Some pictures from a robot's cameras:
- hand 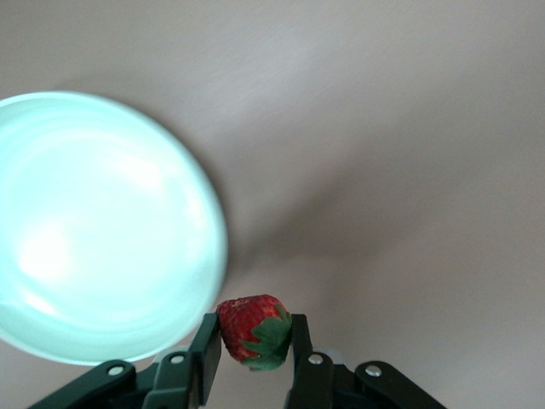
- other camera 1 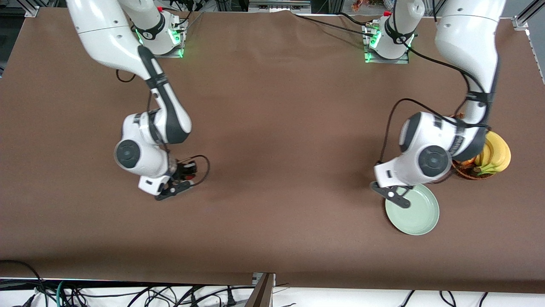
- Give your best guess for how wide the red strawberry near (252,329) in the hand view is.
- 3.1 cm
